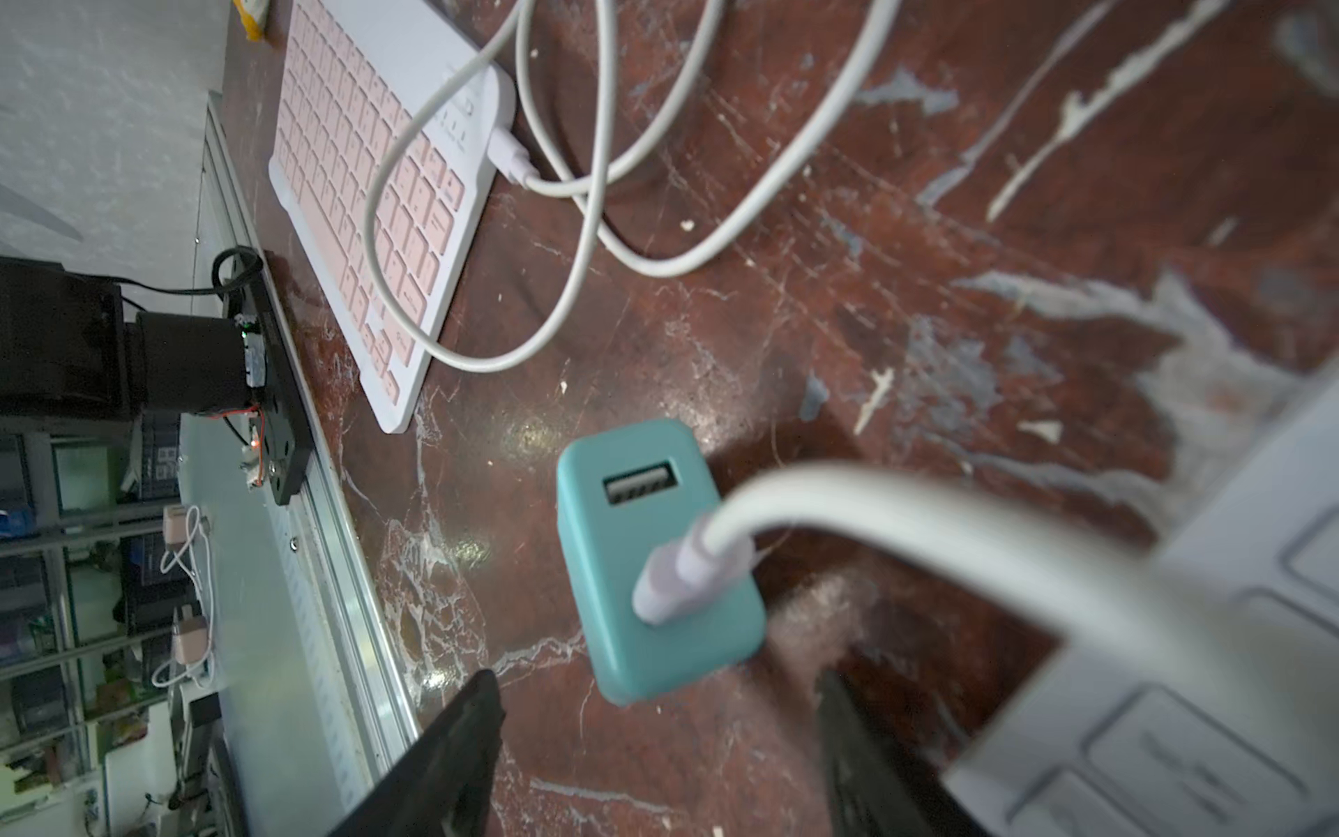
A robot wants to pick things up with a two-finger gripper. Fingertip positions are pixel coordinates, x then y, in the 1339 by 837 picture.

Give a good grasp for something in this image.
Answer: [[663, 374], [779, 695]]

